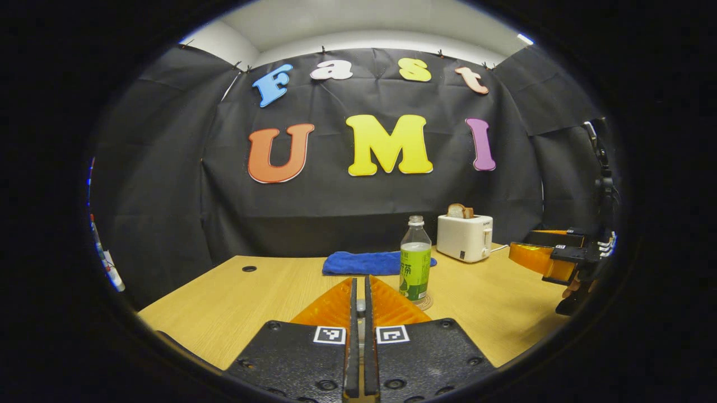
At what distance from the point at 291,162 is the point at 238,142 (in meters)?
0.324

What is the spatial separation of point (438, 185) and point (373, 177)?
9.87 inches

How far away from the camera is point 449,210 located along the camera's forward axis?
1.860ft

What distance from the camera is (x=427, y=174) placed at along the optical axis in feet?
2.091

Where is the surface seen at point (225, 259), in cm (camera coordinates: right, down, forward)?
(-61.8, 27.8, 62.7)

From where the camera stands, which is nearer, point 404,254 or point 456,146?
point 404,254

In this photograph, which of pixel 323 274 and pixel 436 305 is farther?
pixel 323 274

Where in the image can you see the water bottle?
[415, 263]

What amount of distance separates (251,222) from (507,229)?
1.184m

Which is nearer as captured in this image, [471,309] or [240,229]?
[471,309]

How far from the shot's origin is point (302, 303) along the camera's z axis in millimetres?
314

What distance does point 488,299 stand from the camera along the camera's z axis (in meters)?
0.246

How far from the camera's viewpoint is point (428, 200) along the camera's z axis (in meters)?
0.632

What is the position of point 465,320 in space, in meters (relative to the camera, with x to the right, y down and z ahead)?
(0.184, 0.223, 0.206)

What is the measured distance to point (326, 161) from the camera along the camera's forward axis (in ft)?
2.106

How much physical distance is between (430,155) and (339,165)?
0.359 meters

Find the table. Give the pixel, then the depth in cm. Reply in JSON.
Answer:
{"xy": [269, 280], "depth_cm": 41.3}

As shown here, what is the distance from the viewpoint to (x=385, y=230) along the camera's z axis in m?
0.627

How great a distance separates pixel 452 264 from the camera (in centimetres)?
46.5
